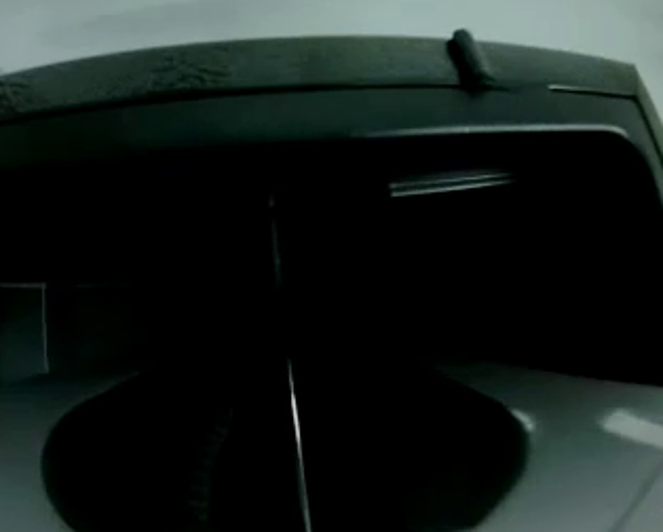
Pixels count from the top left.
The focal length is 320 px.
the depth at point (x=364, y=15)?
I'd estimate 52.4 centimetres.
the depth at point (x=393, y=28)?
I'd estimate 55.0 centimetres.
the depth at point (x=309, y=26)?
I'd estimate 51.0 centimetres.
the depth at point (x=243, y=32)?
I'd estimate 48.9 centimetres.
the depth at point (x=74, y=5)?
I'd estimate 38.3 centimetres.
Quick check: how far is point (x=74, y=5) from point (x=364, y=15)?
About 62.5 centimetres, straight-line.
